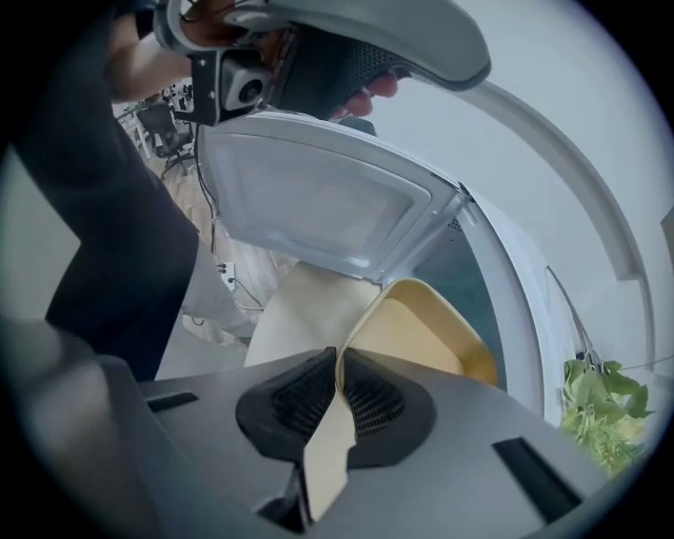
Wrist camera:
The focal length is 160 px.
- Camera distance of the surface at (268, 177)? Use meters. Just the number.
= 0.189
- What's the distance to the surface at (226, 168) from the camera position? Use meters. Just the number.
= 0.178
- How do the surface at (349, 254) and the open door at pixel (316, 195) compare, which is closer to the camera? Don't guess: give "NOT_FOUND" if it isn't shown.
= open door at pixel (316, 195)
